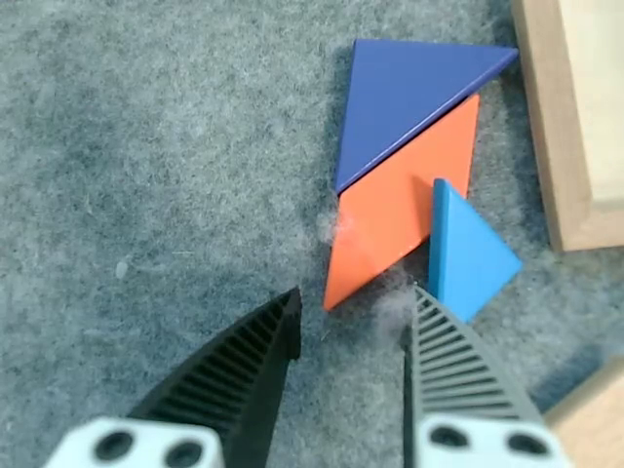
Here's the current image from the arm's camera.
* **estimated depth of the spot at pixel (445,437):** 7.2 cm
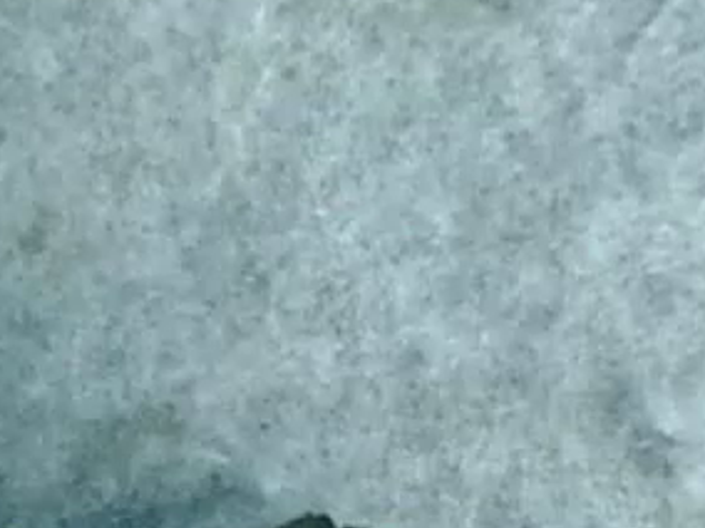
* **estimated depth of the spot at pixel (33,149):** 15.3 cm
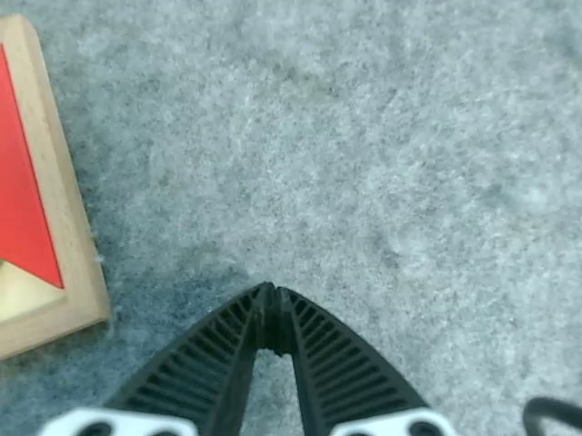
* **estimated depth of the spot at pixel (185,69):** 15.3 cm
